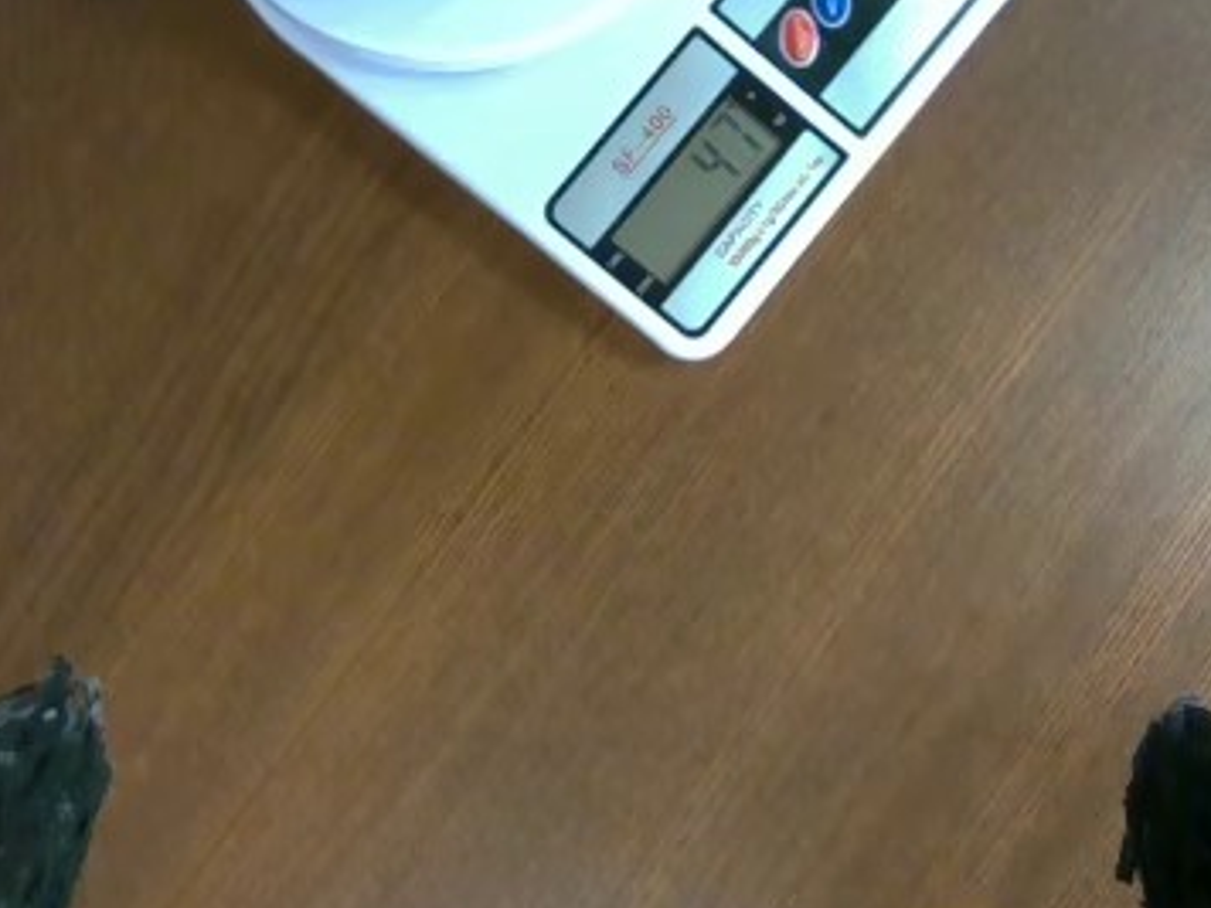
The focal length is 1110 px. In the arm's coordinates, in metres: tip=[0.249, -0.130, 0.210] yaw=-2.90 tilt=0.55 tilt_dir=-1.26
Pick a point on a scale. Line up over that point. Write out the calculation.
Scale: pixel (658, 62)
Going straight down, the gripper lands at: (663, 559)
Offset right in the picture ~ -0.001 m
Offset up in the picture ~ 0.136 m
Picture right, in the arm's axes = (cos(yaw), sin(yaw)) = (cos(-2.90), sin(-2.90)) = (-0.971, -0.239)
Picture up, in the arm's axes = (-sin(yaw), cos(yaw)) = (0.239, -0.971)
Move = offset right * picture right + offset up * picture up = -0.001 * (-0.971, -0.239) + 0.136 * (0.239, -0.971) = (0.033, -0.132) m
Target = tip + move = (0.249, -0.130) + (0.033, -0.132) = (0.282, -0.262) m
Distance to move = sqrt(0.033**2 + (-0.132)**2) = 0.136 m
Lined up to begin with (within 0.02 m)? 0.136 >= 0.02, so no
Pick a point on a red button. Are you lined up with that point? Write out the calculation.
Red button: pixel (804, 35)
Going straight down, the gripper lands at: (663, 559)
Offset right in the picture ~ 0.039 m
Offset up in the picture ~ 0.146 m
Picture right, in the arm's axes = (cos(yaw), sin(yaw)) = (cos(-2.90), sin(-2.90)) = (-0.971, -0.239)
Picture up, in the arm's axes = (-sin(yaw), cos(yaw)) = (0.239, -0.971)
Move = offset right * picture right + offset up * picture up = 0.039 * (-0.971, -0.239) + 0.146 * (0.239, -0.971) = (-0.003, -0.151) m
Target = tip + move = (0.249, -0.130) + (-0.003, -0.151) = (0.246, -0.281) m
Distance to move = sqrt((-0.003)**2 + (-0.151)**2) = 0.151 m
Lined up (within 0.02 m)? 0.151 >= 0.02, so no
